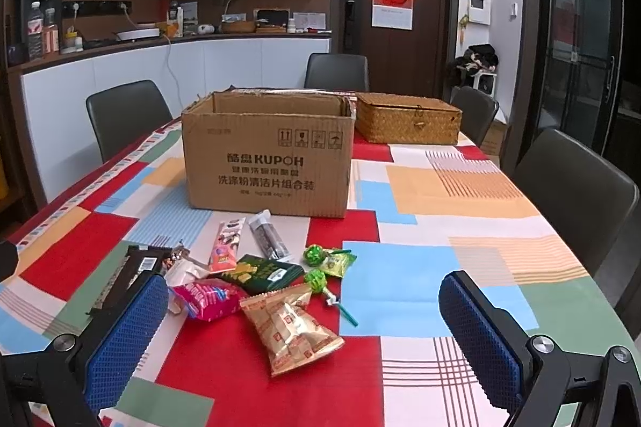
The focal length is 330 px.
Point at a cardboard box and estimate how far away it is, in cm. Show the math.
Position in the image: (279, 152)
Opposite edges: (183, 148), (351, 156)
Size in pixels = √((351 − 183)² + (156 − 148)²) = 168 px
True size ≈ 23.0 cm
Distance = focal length × true size ÷ size in pixels = 330 × 23.0 ÷ 168 = 45.2 cm
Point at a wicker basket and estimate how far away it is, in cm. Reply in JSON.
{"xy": [386, 118], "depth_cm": 76.3}
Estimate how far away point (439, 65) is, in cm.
247.4
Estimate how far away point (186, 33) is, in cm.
204.5
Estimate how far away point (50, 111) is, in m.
0.931
